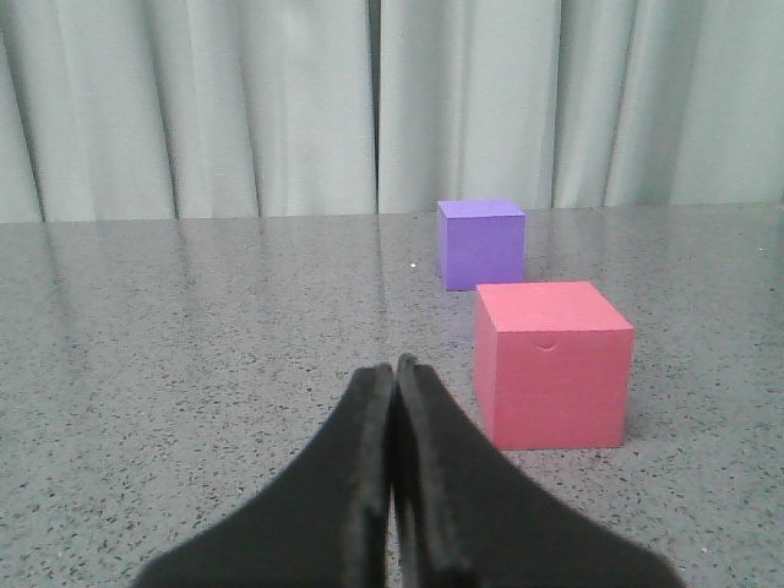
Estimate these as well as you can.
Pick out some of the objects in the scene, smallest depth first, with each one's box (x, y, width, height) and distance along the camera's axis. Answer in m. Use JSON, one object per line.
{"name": "pink cube", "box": [474, 282, 159, 168], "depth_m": 0.259}
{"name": "purple cube", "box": [437, 200, 87, 90], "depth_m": 0.457}
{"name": "white curtain", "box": [0, 0, 784, 222], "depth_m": 0.649}

